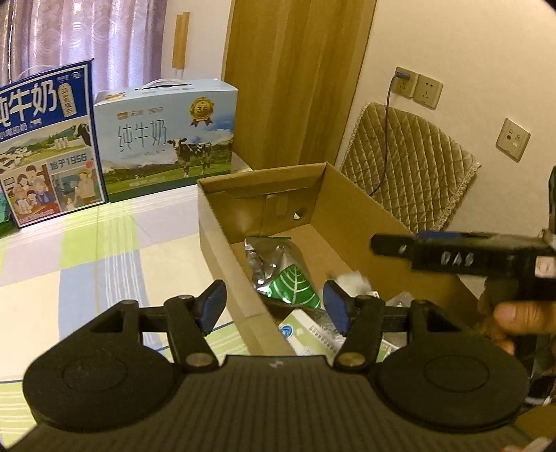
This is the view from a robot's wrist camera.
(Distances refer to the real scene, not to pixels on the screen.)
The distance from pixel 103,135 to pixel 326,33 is 65.1 centimeters.
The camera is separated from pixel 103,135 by 35.7 centimeters.
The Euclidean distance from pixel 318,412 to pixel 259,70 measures 69.4 centimeters.
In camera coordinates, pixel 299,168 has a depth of 38.1 centimeters.
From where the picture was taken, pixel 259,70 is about 58.5 centimeters away.
